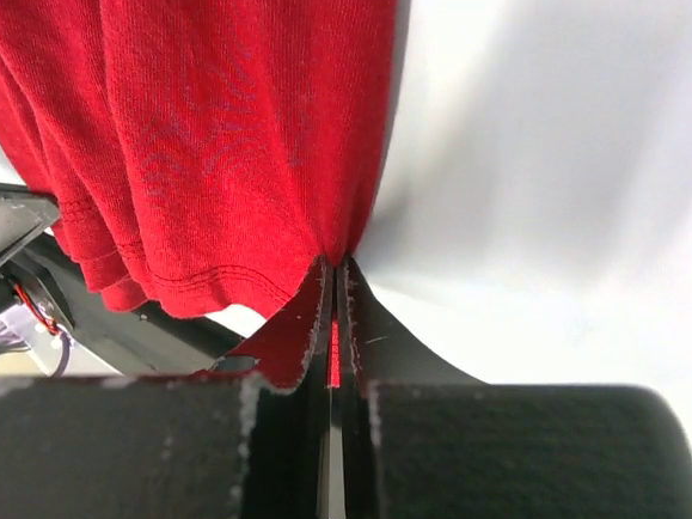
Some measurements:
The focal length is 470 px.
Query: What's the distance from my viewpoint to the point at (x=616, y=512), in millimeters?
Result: 31 mm
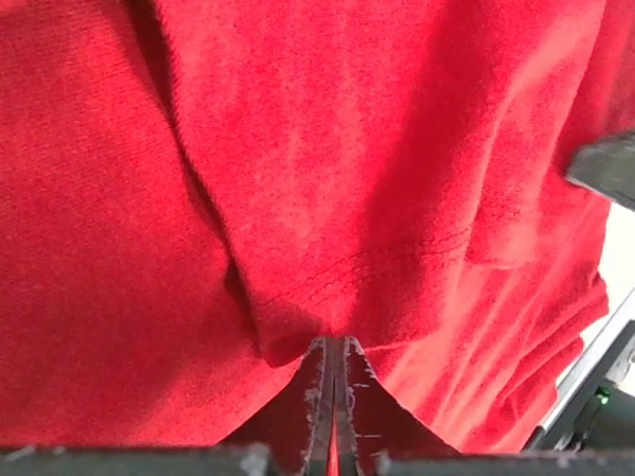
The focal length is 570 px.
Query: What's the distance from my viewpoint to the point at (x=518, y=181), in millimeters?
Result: 185 mm
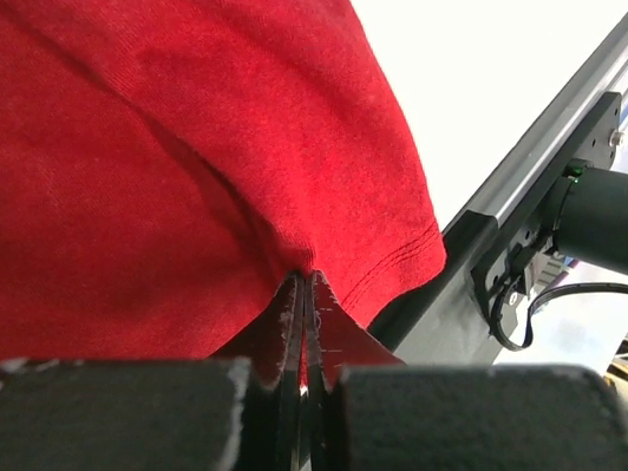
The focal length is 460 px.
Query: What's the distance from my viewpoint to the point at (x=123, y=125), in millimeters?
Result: 105 mm
